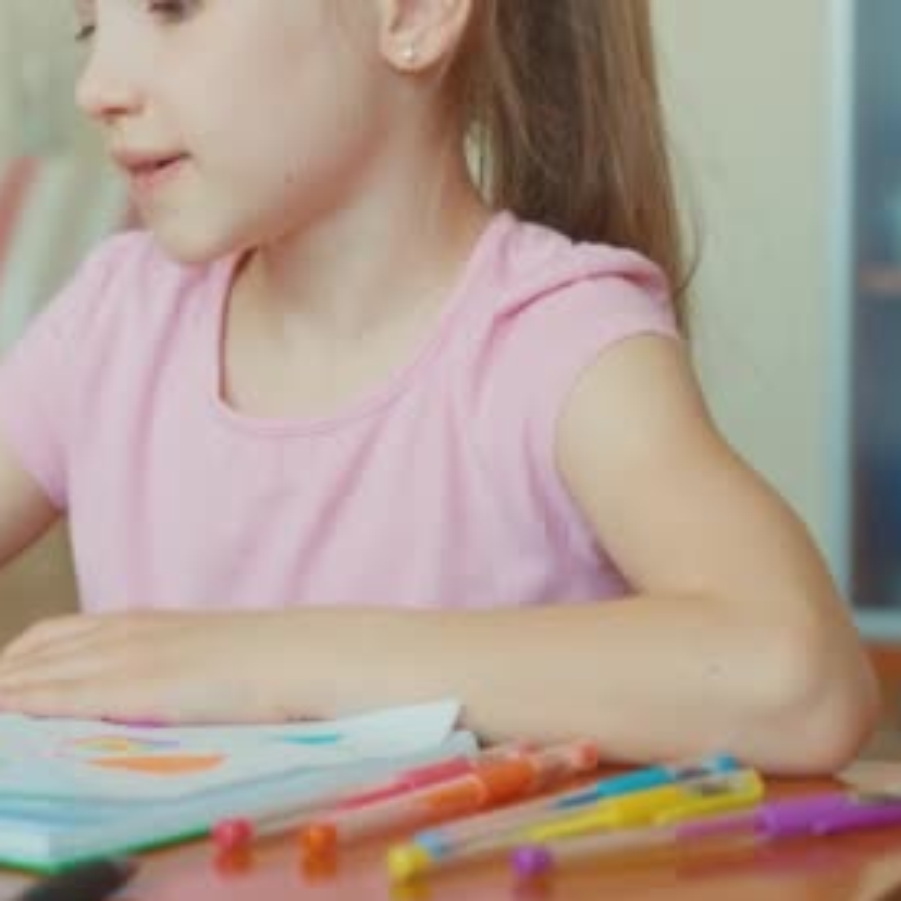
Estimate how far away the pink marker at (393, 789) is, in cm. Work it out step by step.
Opposite edges: (210, 839), (515, 754)
True size parallel to the image plane ≈ 11.3 cm
Size in the image = √((515 - 210)² + (839 - 754)²) = 317 px
Focal length ≈ 4390 px
Depth = focal length × true size / size in the image = 4390 × 11.3 / 317 = 156.5 cm
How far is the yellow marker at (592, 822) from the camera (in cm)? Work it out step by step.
Opposite edges: (385, 862), (761, 776)
True size parallel to the image plane ≈ 13.5 cm
Size in the image = √((761 - 385)² + (862 - 776)²) = 386 px
Depth = focal length × true size / size in the image = 4390 × 13.5 / 386 = 153.5 cm
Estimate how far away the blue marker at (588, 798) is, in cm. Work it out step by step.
Opposite edges: (414, 849), (730, 757)
True size parallel to the image plane ≈ 11.6 cm
Size in the image = √((730 - 414)² + (849 - 757)²) = 329 px
Depth = focal length × true size / size in the image = 4390 × 11.6 / 329 = 154.8 cm
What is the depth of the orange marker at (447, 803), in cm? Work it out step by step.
Opposite edges: (301, 846), (595, 748)
True size parallel to the image plane ≈ 11.1 cm
Size in the image = √((595 - 301)² + (846 - 748)²) = 310 px
Depth = focal length × true size / size in the image = 4390 × 11.1 / 310 = 157.2 cm
